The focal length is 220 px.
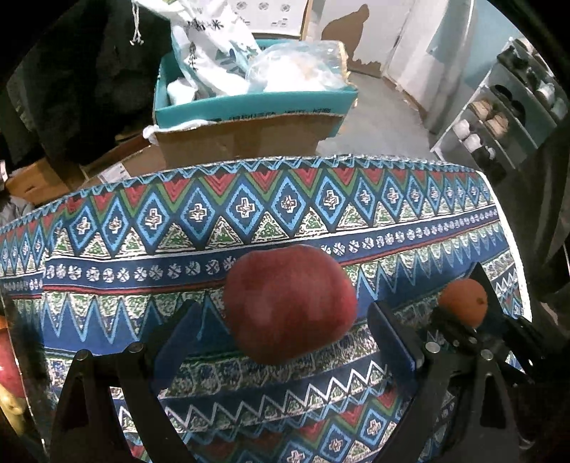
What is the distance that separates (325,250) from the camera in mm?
172

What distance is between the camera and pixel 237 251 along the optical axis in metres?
0.158

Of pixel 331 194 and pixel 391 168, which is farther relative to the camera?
pixel 391 168

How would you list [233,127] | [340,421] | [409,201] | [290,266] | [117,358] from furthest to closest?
[233,127] → [409,201] → [340,421] → [290,266] → [117,358]

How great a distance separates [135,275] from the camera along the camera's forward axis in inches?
5.23

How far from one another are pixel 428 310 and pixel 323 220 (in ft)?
0.460

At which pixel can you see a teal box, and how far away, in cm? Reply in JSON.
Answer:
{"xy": [249, 103], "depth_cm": 27.7}

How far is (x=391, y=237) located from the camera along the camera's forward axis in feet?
0.617

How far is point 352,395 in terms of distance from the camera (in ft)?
0.443

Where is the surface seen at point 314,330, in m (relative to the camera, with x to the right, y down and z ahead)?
(0.014, 0.040, 0.090)

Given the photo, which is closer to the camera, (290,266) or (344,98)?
(290,266)

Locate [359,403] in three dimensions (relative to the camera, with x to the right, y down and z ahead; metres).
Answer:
(0.062, 0.132, 0.133)

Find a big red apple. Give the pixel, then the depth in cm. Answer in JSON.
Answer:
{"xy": [290, 303], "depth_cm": 8.9}

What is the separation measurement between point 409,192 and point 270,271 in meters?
0.185

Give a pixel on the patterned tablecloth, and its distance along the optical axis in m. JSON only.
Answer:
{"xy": [249, 214], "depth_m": 0.164}

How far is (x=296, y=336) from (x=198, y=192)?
0.411ft

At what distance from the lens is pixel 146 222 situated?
14.4 centimetres

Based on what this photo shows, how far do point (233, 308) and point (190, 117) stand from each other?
28.8cm

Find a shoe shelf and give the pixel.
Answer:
(499,118)

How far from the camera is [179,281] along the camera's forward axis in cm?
14.2

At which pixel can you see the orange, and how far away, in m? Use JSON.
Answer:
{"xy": [463, 301], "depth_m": 0.114}

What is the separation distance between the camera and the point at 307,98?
0.986ft
